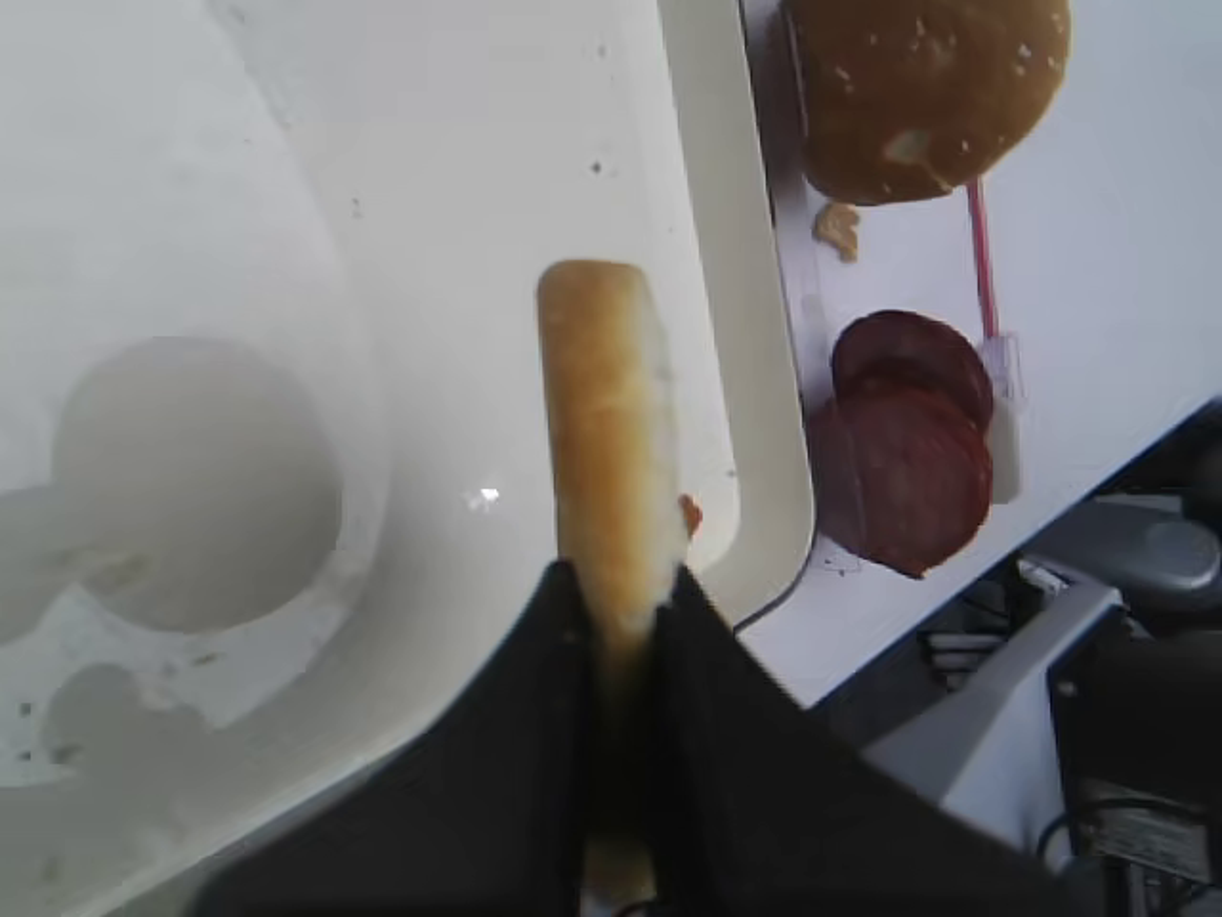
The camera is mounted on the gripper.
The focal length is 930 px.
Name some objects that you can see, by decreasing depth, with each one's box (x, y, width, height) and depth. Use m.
red stick: [968, 180, 33, 160], 0.427 m
brown crumb: [813, 203, 48, 61], 0.348 m
red salami slice: [832, 311, 163, 119], 0.323 m
red salami slice: [810, 384, 183, 195], 0.296 m
brown bread bun: [787, 0, 284, 204], 0.270 m
white tray: [0, 0, 813, 915], 0.208 m

